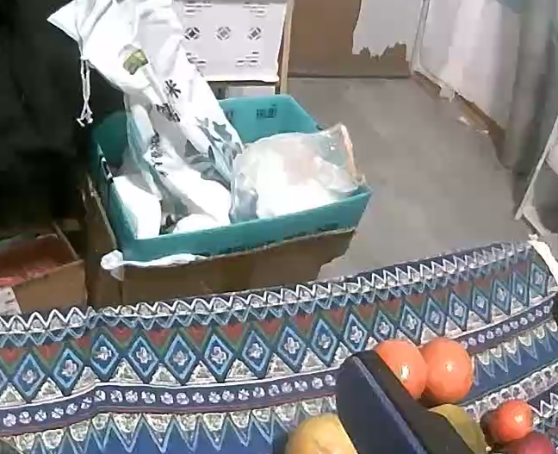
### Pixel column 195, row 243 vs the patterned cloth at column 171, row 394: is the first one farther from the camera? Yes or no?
yes

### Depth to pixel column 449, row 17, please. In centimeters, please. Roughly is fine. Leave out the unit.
186

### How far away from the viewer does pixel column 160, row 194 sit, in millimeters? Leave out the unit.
692

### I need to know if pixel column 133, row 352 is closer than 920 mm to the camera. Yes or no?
yes

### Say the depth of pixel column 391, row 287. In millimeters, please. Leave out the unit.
574

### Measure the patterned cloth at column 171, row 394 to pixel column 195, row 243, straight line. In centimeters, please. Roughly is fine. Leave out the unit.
24

